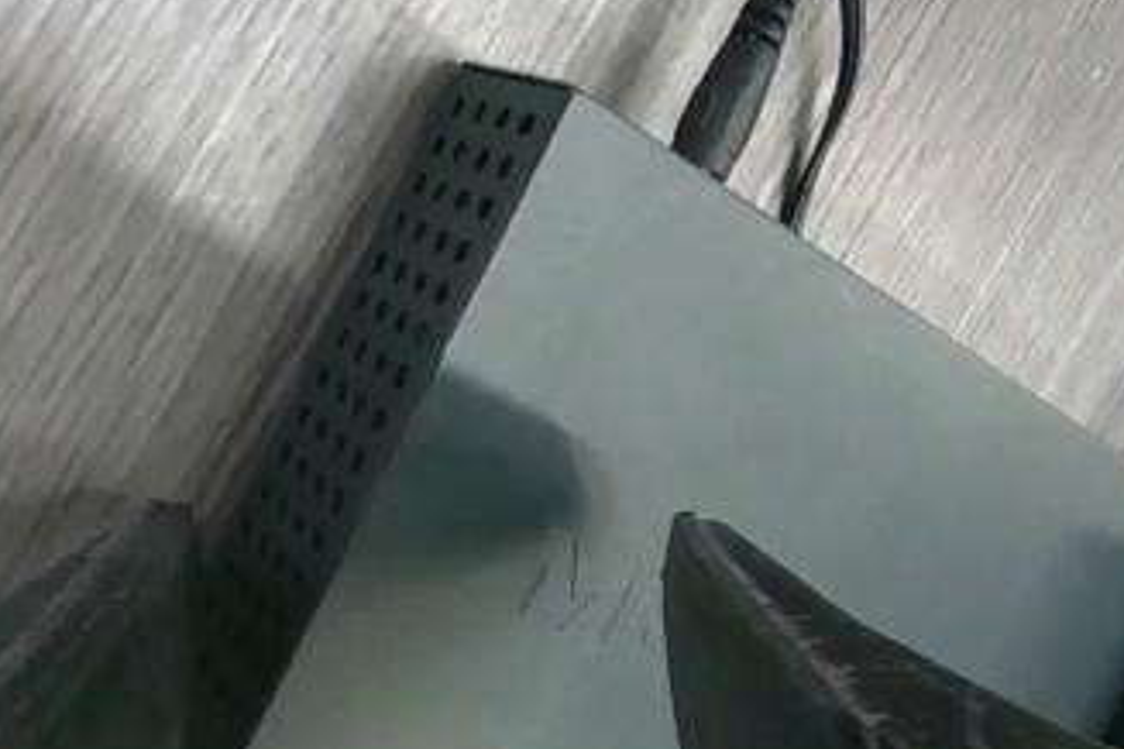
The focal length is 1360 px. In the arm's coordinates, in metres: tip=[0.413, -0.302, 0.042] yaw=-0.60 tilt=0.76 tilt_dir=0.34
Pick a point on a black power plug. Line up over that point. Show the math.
Black power plug: pixel (740, 87)
Spot straight below the gripper: (426, 533)
Error right in the image ~ 0.045 m
Error up in the image ~ 0.047 m
Image right, in the arm's axes = (cos(yaw), sin(yaw)) = (cos(-0.60), sin(-0.60)) = (0.825, -0.565)
Image up, in the arm's axes = (-sin(yaw), cos(yaw)) = (0.565, 0.825)
Move = error right * image right + error up * image up = 0.045 * (0.825, -0.565) + 0.047 * (0.565, 0.825) = (0.064, 0.013) m
Target = tip + move = (0.413, -0.302) + (0.064, 0.013) = (0.477, -0.289) m
Distance to move = sqrt(0.064**2 + 0.013**2) = 0.065 m
Lined up before moving (within 0.02 m)? 0.065 >= 0.02, so no
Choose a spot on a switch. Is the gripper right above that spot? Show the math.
Switch: pixel (833, 448)
Spot straight below the gripper: (426, 533)
Error right in the image ~ 0.059 m
Error up in the image ~ 0.001 m
Image right, in the arm's axes = (cos(yaw), sin(yaw)) = (cos(-0.60), sin(-0.60)) = (0.825, -0.565)
Image up, in the arm's axes = (-sin(yaw), cos(yaw)) = (0.565, 0.825)
Move = error right * image right + error up * image up = 0.059 * (0.825, -0.565) + 0.001 * (0.565, 0.825) = (0.049, -0.033) m
Target = tip + move = (0.413, -0.302) + (0.049, -0.033) = (0.462, -0.335) m
Distance to move = sqrt(0.049**2 + (-0.033)**2) = 0.059 m
Lined up (within 0.02 m)? 0.059 >= 0.02, so no
